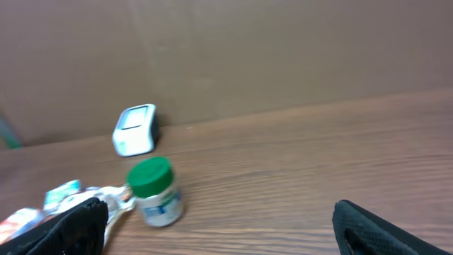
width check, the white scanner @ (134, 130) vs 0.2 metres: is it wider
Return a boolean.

false

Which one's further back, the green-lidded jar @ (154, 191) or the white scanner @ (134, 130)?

Farther: the white scanner

